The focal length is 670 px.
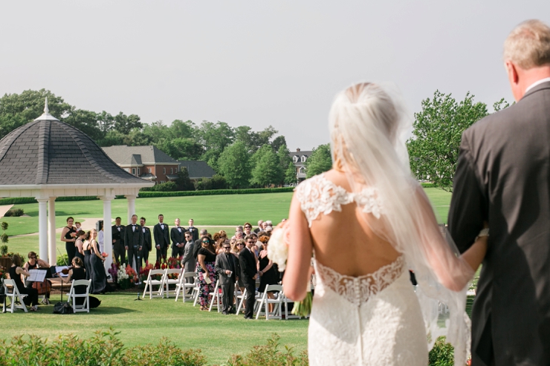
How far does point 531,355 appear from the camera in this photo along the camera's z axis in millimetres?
2569

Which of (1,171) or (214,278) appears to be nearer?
(214,278)

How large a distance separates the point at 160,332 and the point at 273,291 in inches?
155

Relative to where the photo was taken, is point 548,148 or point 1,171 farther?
point 1,171

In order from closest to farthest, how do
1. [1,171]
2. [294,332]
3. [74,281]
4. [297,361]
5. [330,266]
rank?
[330,266] < [297,361] < [294,332] < [74,281] < [1,171]

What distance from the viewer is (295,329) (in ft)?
47.5

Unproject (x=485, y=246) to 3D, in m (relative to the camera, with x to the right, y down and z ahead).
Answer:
(0.88, 0.27, 2.76)

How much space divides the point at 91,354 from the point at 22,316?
512 inches

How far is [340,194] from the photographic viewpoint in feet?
9.75

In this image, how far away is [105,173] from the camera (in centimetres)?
2506

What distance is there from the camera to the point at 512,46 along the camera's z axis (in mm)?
2710

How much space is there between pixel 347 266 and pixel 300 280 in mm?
226

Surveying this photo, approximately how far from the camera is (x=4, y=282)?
17.5m

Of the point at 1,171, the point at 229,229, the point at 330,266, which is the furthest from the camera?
the point at 229,229

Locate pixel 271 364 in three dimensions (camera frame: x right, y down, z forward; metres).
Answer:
(-0.02, 1.24, 4.61)

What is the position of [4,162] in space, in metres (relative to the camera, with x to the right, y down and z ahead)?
(-9.80, -0.72, 24.79)

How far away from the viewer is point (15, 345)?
190 inches

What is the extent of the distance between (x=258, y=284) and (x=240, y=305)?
160 cm

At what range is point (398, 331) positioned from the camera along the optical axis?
10.0ft

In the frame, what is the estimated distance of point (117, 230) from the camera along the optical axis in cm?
2504

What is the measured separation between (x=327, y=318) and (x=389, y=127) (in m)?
0.94

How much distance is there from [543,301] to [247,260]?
14.2m

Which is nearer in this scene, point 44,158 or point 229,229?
point 44,158
